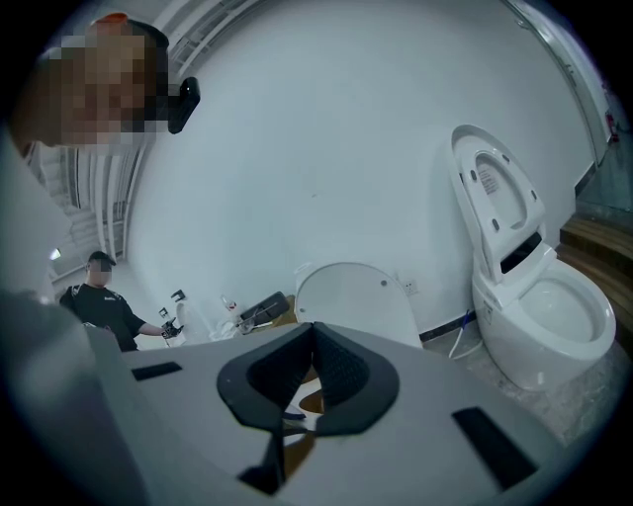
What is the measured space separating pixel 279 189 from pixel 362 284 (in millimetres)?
561

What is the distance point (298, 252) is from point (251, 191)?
39.9cm

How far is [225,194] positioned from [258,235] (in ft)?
1.058

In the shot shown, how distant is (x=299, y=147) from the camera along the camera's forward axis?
1.954 feet

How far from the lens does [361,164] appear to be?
0.565 metres

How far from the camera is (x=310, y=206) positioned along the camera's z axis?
66.4cm

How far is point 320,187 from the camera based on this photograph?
63.0 centimetres

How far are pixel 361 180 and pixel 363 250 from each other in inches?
12.23

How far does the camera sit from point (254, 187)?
0.697 metres

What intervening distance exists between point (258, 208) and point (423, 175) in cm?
78.6

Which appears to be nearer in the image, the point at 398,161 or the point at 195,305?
the point at 398,161

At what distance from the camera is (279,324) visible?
2.111 ft

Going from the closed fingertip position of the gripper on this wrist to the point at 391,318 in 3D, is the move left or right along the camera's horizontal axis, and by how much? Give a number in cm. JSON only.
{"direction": "right", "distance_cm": 22.6}

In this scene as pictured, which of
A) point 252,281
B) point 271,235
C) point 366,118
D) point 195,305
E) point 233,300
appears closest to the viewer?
point 366,118

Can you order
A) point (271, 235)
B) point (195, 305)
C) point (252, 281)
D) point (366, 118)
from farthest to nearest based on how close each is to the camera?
point (195, 305)
point (252, 281)
point (271, 235)
point (366, 118)

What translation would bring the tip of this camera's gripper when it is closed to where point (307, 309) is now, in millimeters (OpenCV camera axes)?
(-25, 146, 366)

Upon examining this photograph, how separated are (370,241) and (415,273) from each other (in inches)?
11.16

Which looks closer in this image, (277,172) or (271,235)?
(277,172)

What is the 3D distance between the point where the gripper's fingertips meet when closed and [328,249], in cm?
60.5

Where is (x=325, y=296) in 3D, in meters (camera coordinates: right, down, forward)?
(0.028, 0.144, 0.442)

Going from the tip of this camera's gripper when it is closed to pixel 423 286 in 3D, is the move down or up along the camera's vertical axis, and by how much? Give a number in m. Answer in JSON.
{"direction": "down", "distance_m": 0.132}

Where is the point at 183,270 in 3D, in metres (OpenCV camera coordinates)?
(-1.201, 0.186, 1.080)

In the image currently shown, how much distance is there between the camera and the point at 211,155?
69.8cm

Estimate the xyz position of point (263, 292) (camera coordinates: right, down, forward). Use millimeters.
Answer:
(-332, 265, 886)

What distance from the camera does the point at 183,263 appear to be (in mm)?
1049

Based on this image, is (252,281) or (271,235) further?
(252,281)

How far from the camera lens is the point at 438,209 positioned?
21.29 inches
